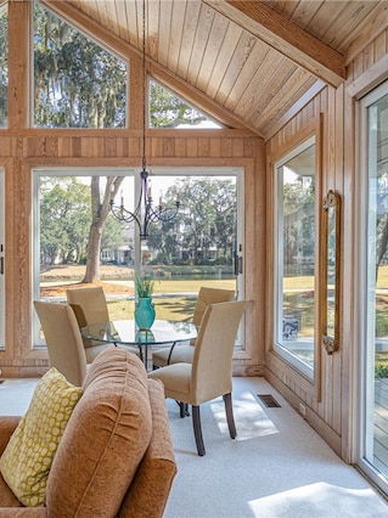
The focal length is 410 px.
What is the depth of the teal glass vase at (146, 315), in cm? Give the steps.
Opposite edges: (144, 297), (146, 330)
True size ~ 27.8 cm
Size in the image = sqrt((146 - 144)**2 + (330 - 297)**2) = 33 px
Depth = focal length * true size / size in the image = 410 * 27.8 / 33 = 345.4 cm
